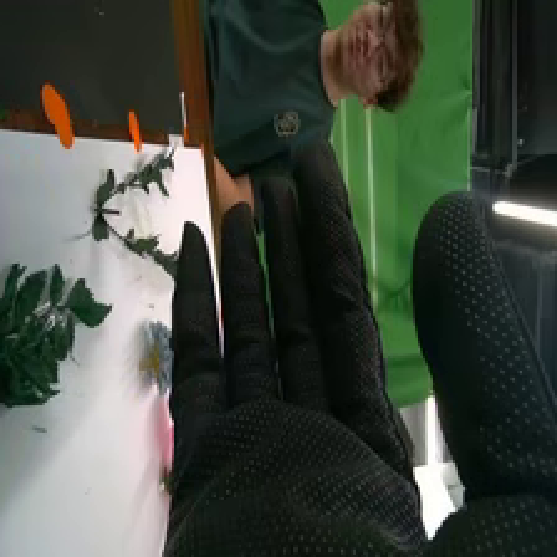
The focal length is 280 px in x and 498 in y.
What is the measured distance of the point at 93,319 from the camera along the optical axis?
184mm

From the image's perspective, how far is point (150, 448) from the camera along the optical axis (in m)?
0.239

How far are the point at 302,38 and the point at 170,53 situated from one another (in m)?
0.613

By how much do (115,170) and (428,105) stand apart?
1496mm

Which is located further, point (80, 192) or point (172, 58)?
point (172, 58)

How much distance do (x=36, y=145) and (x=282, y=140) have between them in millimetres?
739

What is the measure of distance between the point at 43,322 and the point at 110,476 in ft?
0.248

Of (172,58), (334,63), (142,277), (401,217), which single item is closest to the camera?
(142,277)

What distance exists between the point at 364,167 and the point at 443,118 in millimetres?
396

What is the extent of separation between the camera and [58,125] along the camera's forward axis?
0.552 feet

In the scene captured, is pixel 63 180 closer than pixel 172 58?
Yes

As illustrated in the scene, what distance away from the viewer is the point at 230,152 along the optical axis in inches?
33.48

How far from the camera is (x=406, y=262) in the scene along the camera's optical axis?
4.718 ft

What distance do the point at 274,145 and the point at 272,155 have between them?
0.018 meters

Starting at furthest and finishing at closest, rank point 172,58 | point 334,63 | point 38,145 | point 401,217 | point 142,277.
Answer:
point 401,217 → point 334,63 → point 172,58 → point 142,277 → point 38,145

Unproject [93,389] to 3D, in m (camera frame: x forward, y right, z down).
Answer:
(0.181, -0.122, 0.041)

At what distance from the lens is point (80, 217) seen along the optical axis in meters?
0.182

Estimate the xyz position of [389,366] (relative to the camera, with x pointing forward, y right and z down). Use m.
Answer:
(1.496, 0.575, 0.271)

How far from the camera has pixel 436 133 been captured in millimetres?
1371

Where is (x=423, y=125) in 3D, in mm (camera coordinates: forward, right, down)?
(1379, 704, -420)

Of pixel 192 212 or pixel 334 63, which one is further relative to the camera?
pixel 334 63

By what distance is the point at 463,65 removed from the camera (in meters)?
1.335

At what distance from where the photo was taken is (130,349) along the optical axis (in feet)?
0.731
